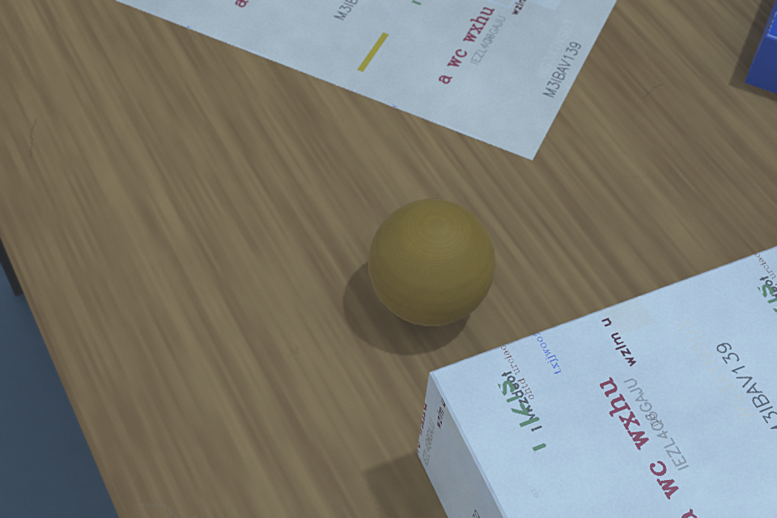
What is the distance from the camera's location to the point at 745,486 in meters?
0.285

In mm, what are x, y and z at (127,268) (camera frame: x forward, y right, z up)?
(381, -92, -3)

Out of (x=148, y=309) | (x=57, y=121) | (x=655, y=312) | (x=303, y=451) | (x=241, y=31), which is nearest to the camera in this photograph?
(x=655, y=312)

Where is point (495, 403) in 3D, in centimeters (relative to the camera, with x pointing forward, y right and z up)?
(29.6, 2.9, -4.0)

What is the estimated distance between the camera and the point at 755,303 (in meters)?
0.319

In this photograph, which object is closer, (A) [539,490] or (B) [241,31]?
(A) [539,490]

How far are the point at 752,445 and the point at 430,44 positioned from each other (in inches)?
8.96

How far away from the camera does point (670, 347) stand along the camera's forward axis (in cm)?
30.9

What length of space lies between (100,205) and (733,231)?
23.5 cm

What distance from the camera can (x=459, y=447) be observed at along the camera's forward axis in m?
0.297

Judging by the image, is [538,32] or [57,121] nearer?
[57,121]

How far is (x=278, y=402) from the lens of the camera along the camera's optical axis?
1.161 ft

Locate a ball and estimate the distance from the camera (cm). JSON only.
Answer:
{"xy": [431, 262], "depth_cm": 34.1}

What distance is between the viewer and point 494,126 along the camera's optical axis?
0.427 meters

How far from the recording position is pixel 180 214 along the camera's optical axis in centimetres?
39.6

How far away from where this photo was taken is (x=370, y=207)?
0.401 m

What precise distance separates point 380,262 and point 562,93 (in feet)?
0.442

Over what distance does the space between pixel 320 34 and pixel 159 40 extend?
0.220 feet
